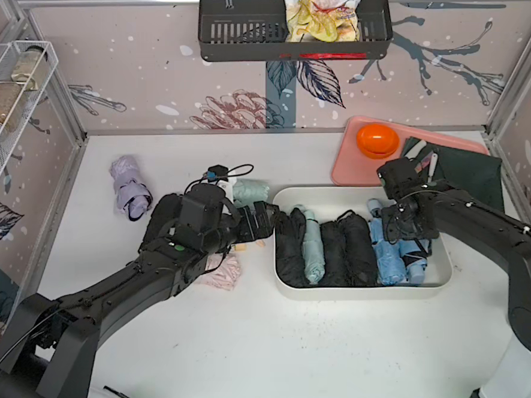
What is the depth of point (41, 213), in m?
1.12
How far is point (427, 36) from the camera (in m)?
1.08
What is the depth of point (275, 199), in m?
0.99
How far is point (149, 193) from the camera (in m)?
1.05
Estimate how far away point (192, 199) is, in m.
0.67
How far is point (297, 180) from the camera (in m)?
1.11
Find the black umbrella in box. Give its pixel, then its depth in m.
(289, 249), 0.926 m
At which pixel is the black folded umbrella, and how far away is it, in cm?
(338, 256), 92.4 cm
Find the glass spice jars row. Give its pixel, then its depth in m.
(0, 105), 0.779 m
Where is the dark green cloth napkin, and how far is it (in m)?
(480, 175), 1.105 m
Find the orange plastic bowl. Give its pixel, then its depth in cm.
(374, 142), 115.0 cm
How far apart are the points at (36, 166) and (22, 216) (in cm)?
20.7
